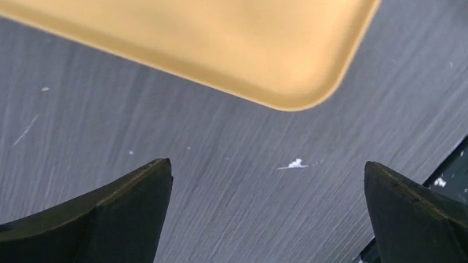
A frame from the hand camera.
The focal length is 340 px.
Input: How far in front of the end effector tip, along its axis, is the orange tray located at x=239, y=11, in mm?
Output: Looks like 108 millimetres.
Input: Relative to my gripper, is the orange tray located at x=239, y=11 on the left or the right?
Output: The orange tray located at x=239, y=11? left.
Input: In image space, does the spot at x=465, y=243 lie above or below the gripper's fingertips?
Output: The spot at x=465, y=243 appears below the gripper's fingertips in the image.
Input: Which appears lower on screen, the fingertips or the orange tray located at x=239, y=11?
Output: The fingertips are lower in the picture.
